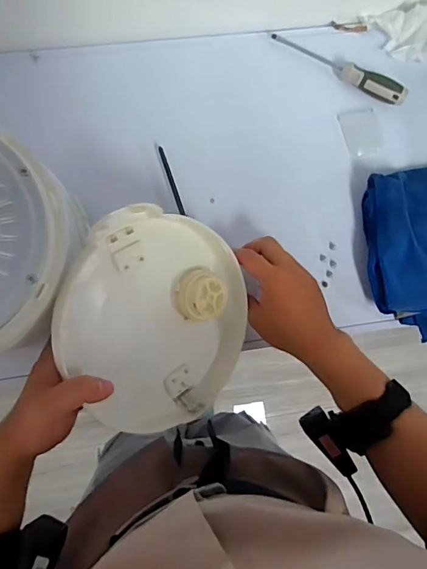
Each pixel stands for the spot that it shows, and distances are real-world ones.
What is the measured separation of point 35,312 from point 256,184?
0.33 meters

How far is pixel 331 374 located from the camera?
0.46 m

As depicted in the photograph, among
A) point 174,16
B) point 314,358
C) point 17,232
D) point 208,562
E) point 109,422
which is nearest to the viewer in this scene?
point 208,562

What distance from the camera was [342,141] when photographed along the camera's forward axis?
59.1 cm

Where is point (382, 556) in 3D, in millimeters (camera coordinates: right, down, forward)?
(105, 169, 282)

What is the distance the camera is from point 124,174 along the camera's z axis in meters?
0.57

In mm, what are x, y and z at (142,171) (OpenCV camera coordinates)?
(-89, -141, 565)

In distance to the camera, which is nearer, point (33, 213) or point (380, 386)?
point (33, 213)

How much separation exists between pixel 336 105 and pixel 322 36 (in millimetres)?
105

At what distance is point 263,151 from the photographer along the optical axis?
0.58 m

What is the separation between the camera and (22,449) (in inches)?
14.35

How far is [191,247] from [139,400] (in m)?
0.16

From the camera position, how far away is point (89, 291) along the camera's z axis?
0.42m

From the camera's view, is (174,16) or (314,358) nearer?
(314,358)

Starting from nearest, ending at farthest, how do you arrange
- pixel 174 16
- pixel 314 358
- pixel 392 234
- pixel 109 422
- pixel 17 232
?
pixel 17 232
pixel 109 422
pixel 314 358
pixel 392 234
pixel 174 16

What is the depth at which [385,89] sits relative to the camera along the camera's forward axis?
579 millimetres

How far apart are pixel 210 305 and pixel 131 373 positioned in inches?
4.03

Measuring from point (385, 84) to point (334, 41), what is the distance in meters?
0.10

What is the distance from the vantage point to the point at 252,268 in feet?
1.56

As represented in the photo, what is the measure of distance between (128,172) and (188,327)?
0.22 m

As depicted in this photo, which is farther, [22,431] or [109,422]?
[109,422]

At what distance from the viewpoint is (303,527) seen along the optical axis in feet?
1.10

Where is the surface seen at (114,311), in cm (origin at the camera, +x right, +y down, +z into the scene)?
(-9.5, 2.6, 43.8)
